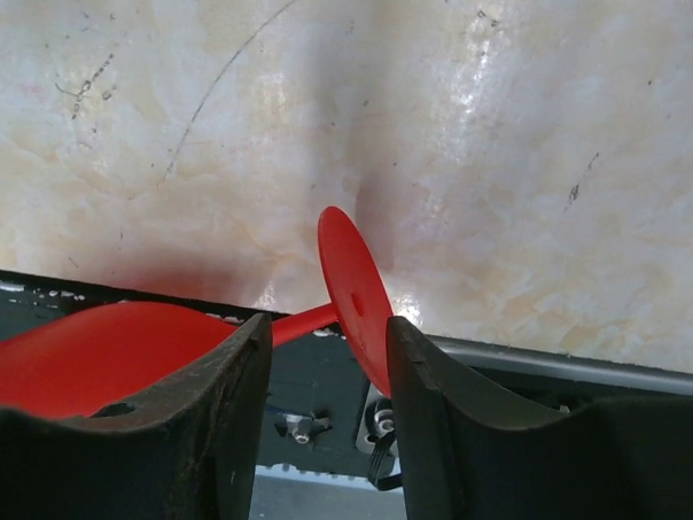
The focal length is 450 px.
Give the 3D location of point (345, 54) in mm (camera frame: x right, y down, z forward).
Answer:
(0, -73, 159)

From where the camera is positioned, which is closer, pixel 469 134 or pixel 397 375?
pixel 397 375

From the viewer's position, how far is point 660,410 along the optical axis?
0.035 meters

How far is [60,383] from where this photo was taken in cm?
16.6

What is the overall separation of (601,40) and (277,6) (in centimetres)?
11.2

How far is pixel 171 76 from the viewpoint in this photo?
0.543 feet

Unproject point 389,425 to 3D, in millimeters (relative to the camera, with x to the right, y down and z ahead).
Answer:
(24, 93, 251)

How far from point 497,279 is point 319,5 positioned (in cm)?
13.5

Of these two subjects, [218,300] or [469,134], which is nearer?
[469,134]

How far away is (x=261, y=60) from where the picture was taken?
0.161 meters

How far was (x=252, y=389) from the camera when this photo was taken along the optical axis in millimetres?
119

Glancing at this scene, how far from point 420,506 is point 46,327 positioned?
17.2 cm

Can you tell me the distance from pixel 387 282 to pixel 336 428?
0.102 meters

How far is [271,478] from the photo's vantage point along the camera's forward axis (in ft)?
0.942

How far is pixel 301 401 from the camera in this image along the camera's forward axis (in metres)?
0.248

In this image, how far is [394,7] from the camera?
151 millimetres

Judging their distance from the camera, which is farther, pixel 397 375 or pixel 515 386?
pixel 515 386

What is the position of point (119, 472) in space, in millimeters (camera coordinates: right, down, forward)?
(-25, 23, 48)

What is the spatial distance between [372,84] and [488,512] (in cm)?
14.3

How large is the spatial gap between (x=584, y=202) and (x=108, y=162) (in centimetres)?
19.7

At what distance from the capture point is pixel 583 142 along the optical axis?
6.78 inches

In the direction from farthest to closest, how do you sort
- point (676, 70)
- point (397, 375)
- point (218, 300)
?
point (218, 300), point (676, 70), point (397, 375)

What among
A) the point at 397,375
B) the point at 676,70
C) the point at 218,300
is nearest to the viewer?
the point at 397,375
